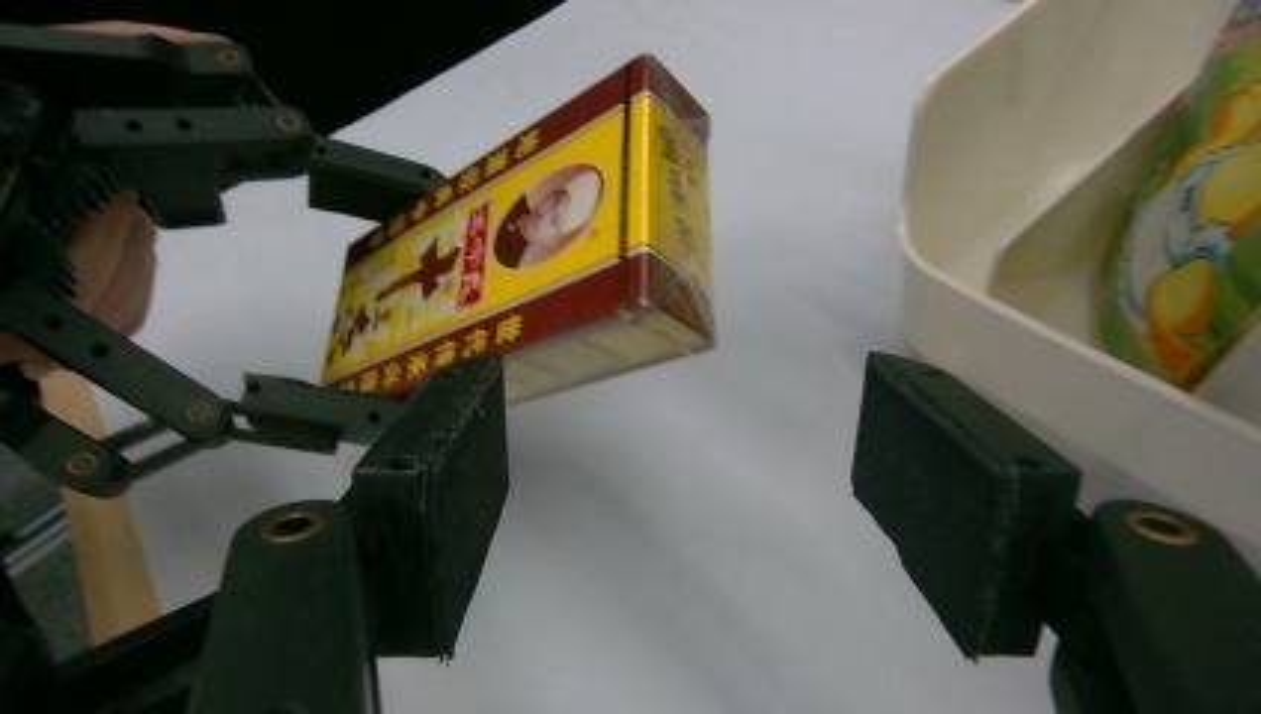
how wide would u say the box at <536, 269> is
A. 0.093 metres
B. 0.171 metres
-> A.
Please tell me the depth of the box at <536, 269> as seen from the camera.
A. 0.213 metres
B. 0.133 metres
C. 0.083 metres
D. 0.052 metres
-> B.
